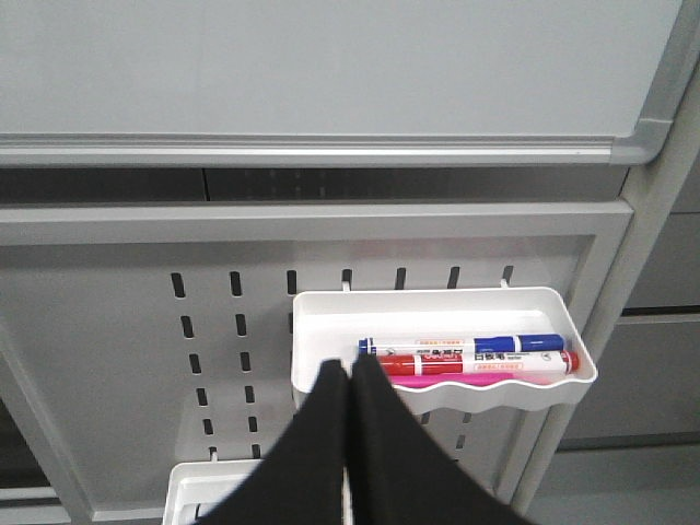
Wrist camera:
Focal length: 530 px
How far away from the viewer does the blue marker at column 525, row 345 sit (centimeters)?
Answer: 37.8
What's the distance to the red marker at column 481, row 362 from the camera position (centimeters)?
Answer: 36.5
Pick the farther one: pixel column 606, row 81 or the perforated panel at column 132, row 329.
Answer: perforated panel at column 132, row 329
